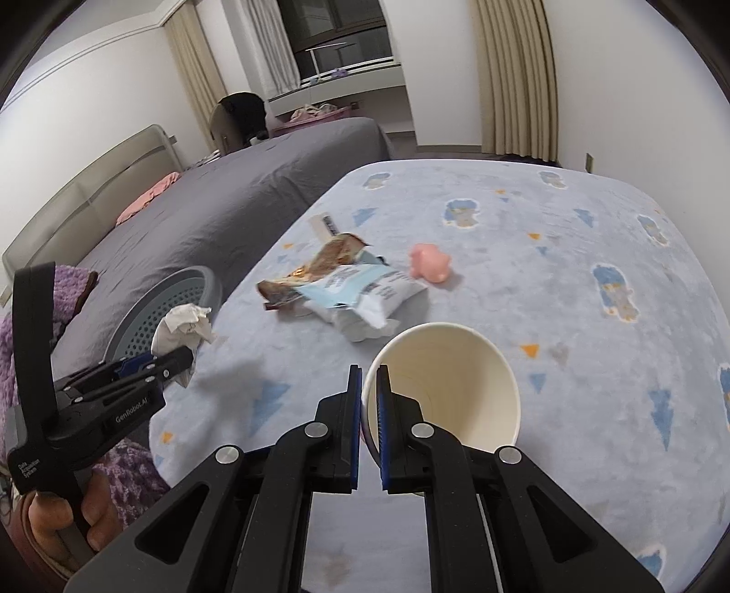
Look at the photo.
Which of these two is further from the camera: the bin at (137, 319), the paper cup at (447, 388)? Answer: The bin
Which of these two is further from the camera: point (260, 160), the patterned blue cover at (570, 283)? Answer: Point (260, 160)
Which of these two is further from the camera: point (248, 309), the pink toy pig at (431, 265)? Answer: Point (248, 309)
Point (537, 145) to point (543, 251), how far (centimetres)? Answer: 175.5 cm
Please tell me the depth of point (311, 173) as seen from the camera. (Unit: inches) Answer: 32.0 in
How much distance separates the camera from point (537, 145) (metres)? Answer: 1.361 m
